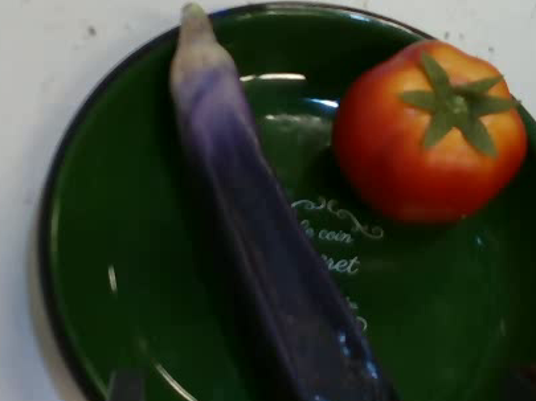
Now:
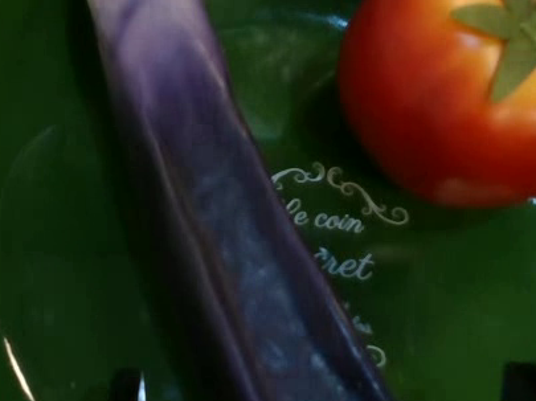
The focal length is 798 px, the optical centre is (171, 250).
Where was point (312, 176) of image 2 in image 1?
[317, 205]
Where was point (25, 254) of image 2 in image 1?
[128, 251]
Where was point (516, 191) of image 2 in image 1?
[447, 210]
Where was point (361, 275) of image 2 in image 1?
[351, 270]
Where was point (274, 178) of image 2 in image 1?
[292, 205]
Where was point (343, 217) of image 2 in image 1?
[338, 232]
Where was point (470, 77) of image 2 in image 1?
[411, 135]
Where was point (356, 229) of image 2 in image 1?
[347, 240]
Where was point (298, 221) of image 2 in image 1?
[308, 234]
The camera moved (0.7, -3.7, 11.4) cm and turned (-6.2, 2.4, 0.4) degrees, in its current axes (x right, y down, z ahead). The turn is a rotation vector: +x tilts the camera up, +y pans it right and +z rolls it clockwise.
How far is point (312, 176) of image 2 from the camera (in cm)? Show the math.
Same point in image 1: (317, 205)
Lens distortion: small
With the camera's turn undone = (317, 205) rotated by (6.2, -2.4, -0.4) degrees = (284, 117)
Disparity in y = 117 - 176 = -59 px
Pixels from centre = 117 - 250 = -133 px
Depth = (focal length * move down - pixels from centre * move ahead) / disparity = (798 * (-3.7) - (-133) * 11.4) / (-59) = (-2952.6 - (-1516.2)) / (-59) = -1436.4 / (-59) = 24.3 cm
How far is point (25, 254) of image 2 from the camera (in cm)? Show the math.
Same point in image 1: (128, 251)
Lens distortion: small
With the camera's turn undone = (128, 251) rotated by (6.2, -2.4, -0.4) degrees = (94, 165)
Disparity in y = 165 - 254 = -89 px
Pixels from centre = 165 - 250 = -85 px
Depth = (focal length * move down - pixels from centre * move ahead) / disparity = (798 * (-3.7) - (-85) * 11.4) / (-89) = (-2952.6 - (-969)) / (-89) = -1983.6 / (-89) = 22.3 cm
